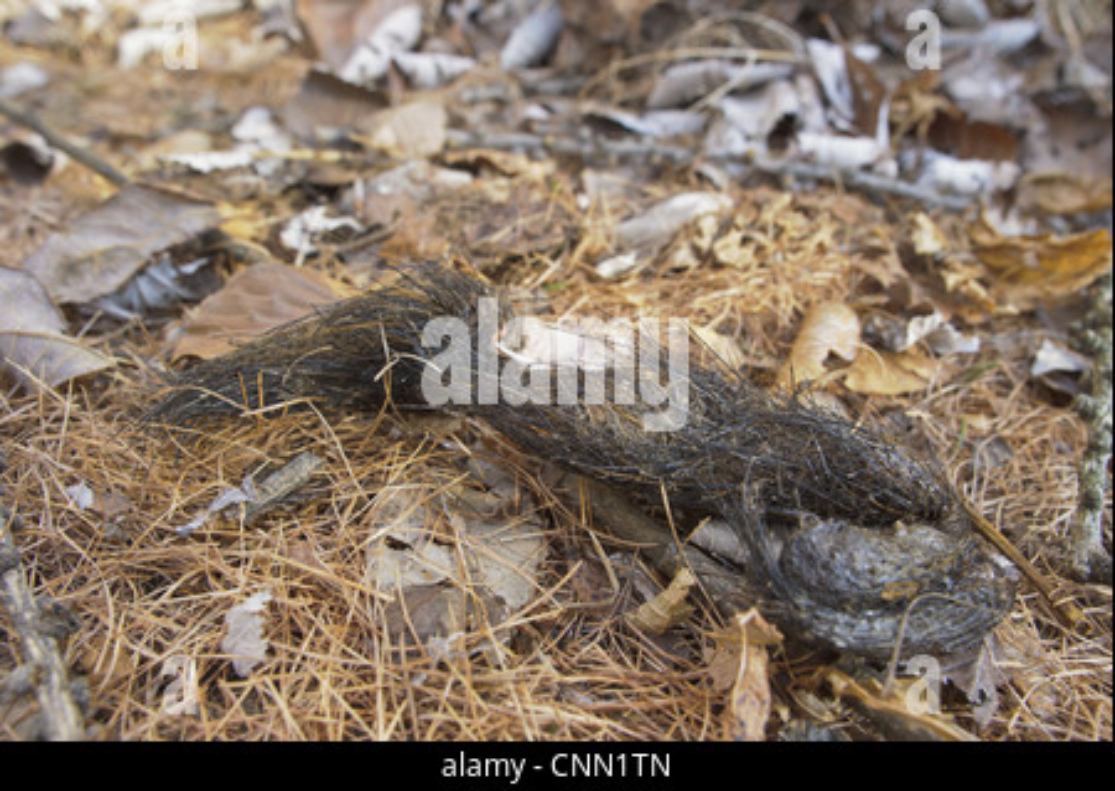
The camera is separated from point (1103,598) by 32 centimeters.
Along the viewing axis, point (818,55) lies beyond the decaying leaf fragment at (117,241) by 9 centimeters.
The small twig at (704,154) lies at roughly 45 centimeters from the camera.
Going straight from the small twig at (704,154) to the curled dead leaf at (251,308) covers 22 centimeters.
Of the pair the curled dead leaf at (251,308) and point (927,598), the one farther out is the curled dead leaf at (251,308).
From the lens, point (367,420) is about 34 centimeters away.
